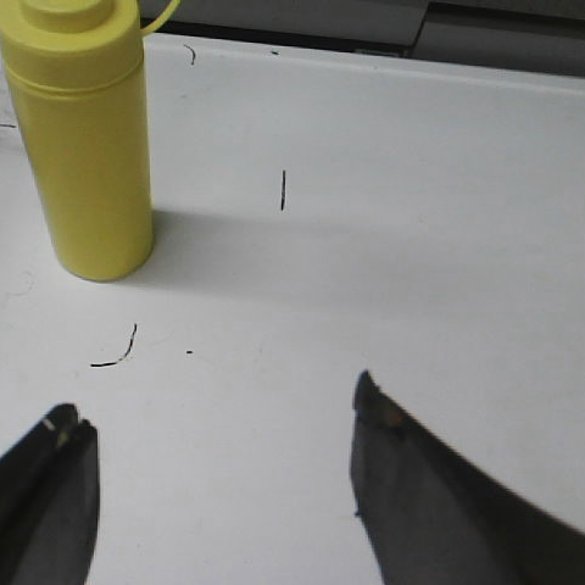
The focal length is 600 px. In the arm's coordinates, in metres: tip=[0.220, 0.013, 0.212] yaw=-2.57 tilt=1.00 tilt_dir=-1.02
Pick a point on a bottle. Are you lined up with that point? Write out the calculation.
Bottle: at (83, 146)
Where the gripper would land if it went straight down: below the picture
Error right in the picture ≈ -0.060 m
Error up in the picture ≈ 0.173 m
Picture right, in the arm's axes = (cos(yaw), sin(yaw)) = (cos(-2.57), sin(-2.57)) = (-0.841, -0.541)
Picture up, in the arm's axes = (-sin(yaw), cos(yaw)) = (0.541, -0.841)
Move = error right * picture right + error up * picture up = -0.060 * (-0.841, -0.541) + 0.173 * (0.541, -0.841) = (0.144, -0.113) m
Goal = tip + move = (0.220, 0.013) + (0.144, -0.113) = (0.364, -0.100) m
Distance to move = sqrt(0.144^2 + (-0.113)^2) = 0.183 m
Lined up (within 0.02 m)? 0.183 >= 0.02, so no
